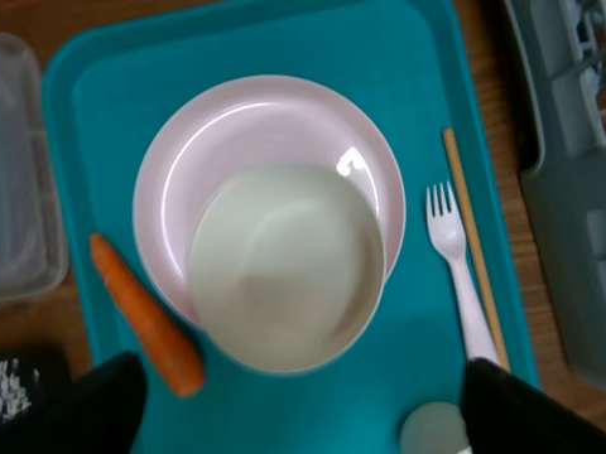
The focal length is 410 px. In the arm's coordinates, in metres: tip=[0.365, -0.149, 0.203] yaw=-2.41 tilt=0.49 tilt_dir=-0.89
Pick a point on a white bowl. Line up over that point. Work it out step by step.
White bowl: pixel (288, 256)
Spot straight below the gripper: (295, 289)
Offset right in the picture ≈ -0.005 m
Offset up in the picture ≈ 0.021 m
Picture right, in the arm's axes = (cos(yaw), sin(yaw)) = (cos(-2.41), sin(-2.41)) = (-0.744, -0.668)
Picture up, in the arm's axes = (-sin(yaw), cos(yaw)) = (0.668, -0.744)
Move = offset right × picture right + offset up × picture up = -0.005 × (-0.744, -0.668) + 0.021 × (0.668, -0.744) = (0.018, -0.012) m
Goal = tip + move = (0.365, -0.149) + (0.018, -0.012) = (0.383, -0.161) m
Length of the move = √(0.018² + (-0.012)²) = 0.022 m
Lined up before moving (within 0.02 m)? 0.022 ≥ 0.02, so no
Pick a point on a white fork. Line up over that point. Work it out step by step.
White fork: pixel (446, 227)
Spot straight below the gripper: (295, 289)
Offset right in the picture ≈ 0.109 m
Offset up in the picture ≈ 0.043 m
Picture right, in the arm's axes = (cos(yaw), sin(yaw)) = (cos(-2.41), sin(-2.41)) = (-0.744, -0.668)
Picture up, in the arm's axes = (-sin(yaw), cos(yaw)) = (0.668, -0.744)
Move = offset right × picture right + offset up × picture up = 0.109 × (-0.744, -0.668) + 0.043 × (0.668, -0.744) = (-0.052, -0.105) m
Goal = tip + move = (0.365, -0.149) + (-0.052, -0.105) = (0.313, -0.254) m
Length of the move = √((-0.052)² + (-0.105)²) = 0.117 m
Lined up before moving (within 0.02 m)? 0.117 ≥ 0.02, so no
